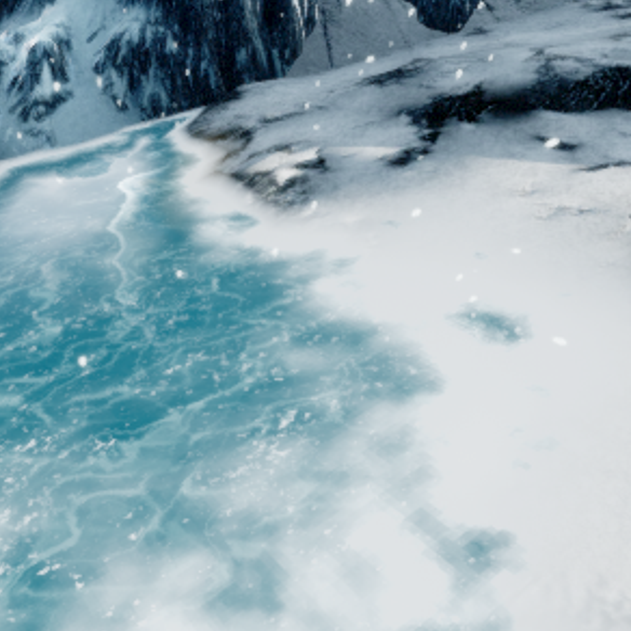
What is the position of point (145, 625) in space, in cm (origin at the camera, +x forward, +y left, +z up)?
(321, 77, -141)

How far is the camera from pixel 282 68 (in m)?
12.9

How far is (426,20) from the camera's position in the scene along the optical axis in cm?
1350

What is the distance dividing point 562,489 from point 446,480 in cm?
57

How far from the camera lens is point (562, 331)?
459 cm

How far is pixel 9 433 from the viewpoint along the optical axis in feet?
15.2

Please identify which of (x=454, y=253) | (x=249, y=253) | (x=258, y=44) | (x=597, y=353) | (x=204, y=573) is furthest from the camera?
(x=258, y=44)

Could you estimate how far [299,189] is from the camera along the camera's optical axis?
7.16 meters

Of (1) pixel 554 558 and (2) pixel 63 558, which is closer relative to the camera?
(1) pixel 554 558

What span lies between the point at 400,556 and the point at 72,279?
4.64 metres

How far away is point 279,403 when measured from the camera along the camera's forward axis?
454 centimetres

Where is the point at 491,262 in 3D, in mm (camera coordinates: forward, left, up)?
(5499, -1406, 428)

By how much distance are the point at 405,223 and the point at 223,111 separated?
5483 millimetres

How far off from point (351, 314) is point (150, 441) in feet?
5.76

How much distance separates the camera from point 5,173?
9671mm

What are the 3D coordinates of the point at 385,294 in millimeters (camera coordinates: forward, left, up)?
(5340, -544, 164)

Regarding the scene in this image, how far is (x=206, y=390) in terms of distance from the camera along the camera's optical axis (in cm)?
479

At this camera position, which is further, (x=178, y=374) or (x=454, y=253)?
(x=454, y=253)

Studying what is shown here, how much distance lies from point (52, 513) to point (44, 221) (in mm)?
5262

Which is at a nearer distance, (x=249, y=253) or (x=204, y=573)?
(x=204, y=573)

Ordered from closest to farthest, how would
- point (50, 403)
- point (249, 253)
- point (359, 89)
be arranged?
point (50, 403), point (249, 253), point (359, 89)

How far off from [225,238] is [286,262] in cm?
89

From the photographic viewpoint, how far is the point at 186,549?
11.7ft
